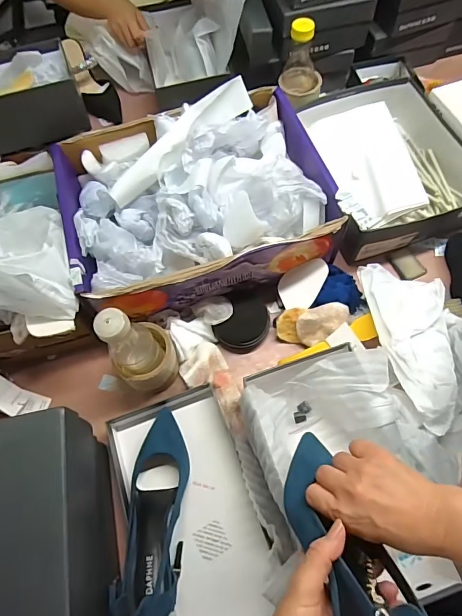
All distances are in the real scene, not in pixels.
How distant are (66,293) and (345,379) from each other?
1.268ft

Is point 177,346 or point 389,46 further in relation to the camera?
point 389,46

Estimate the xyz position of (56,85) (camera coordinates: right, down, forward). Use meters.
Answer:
(-0.307, -0.390, 0.710)

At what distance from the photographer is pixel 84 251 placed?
59.6 cm

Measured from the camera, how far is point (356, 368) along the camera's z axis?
0.542m

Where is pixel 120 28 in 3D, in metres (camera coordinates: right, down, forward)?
(-0.233, -0.592, 0.855)

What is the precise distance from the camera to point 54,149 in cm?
66.9

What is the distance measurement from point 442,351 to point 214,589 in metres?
0.449

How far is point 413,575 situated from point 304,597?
0.942ft

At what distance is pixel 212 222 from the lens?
59.5 cm

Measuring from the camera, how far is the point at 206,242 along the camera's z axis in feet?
1.989

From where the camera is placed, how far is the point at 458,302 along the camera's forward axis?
65.2cm

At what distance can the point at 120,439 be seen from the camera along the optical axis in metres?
0.604

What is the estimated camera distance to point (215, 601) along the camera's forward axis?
0.508m

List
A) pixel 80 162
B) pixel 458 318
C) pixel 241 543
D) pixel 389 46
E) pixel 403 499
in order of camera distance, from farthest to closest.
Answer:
pixel 389 46 > pixel 80 162 > pixel 458 318 > pixel 241 543 > pixel 403 499

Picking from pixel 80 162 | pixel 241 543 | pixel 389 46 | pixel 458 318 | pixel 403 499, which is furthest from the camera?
pixel 389 46

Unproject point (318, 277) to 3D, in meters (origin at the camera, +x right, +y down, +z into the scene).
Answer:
(0.140, -0.049, 0.645)

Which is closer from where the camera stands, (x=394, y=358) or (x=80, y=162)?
(x=394, y=358)

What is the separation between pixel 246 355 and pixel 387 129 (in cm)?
50.4

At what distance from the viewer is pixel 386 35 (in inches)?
32.21

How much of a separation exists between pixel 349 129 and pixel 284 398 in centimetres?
53.1

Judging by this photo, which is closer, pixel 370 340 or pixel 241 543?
pixel 241 543

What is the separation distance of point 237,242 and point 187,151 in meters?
0.162
